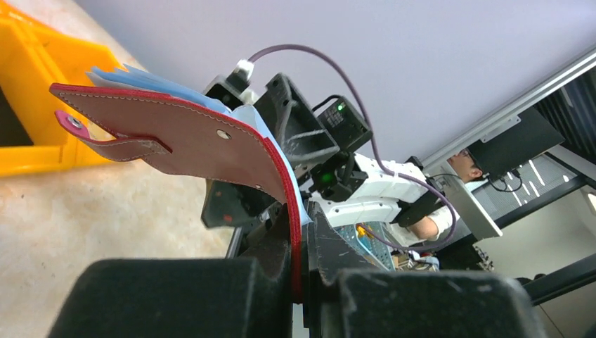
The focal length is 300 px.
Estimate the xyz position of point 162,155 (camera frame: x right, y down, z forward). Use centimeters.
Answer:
(-7.3, -0.7, 15.7)

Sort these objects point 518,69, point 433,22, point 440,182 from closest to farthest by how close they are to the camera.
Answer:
point 433,22, point 518,69, point 440,182

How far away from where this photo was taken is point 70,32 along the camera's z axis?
1.784 ft

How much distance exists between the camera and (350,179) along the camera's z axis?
439mm

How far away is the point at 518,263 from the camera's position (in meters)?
3.803

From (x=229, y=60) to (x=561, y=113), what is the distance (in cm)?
458.7

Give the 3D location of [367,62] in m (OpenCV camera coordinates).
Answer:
(0.149, -0.247, 0.703)

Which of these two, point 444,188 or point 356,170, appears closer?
point 356,170

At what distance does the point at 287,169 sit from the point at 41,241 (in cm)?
35.0

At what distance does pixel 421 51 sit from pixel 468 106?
193 millimetres

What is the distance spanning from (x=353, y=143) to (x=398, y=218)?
0.953 feet

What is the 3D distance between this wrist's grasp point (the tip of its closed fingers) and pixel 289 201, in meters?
0.049

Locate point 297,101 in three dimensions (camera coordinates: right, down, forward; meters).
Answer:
(-0.005, -0.068, 0.304)

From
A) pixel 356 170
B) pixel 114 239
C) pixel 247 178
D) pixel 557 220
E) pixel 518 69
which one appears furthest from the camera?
pixel 557 220

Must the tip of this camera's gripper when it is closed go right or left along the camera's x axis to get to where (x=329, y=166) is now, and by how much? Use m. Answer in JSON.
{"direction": "right", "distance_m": 0.037}

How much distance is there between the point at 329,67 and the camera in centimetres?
70.8

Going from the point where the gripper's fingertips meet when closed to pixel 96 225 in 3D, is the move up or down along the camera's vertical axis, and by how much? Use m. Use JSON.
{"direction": "down", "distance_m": 0.051}

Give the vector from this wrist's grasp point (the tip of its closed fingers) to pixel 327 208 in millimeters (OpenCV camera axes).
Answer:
(41, 45, 352)

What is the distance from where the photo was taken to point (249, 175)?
149 millimetres

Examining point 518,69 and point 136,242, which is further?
point 518,69

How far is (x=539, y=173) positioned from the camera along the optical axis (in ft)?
13.205

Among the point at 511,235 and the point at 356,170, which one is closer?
the point at 356,170

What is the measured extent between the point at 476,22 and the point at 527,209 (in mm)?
4244

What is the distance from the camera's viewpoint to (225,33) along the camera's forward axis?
67.8cm

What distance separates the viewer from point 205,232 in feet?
1.704

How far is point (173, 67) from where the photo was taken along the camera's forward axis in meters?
0.716

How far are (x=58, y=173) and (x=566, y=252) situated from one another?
15.873 ft
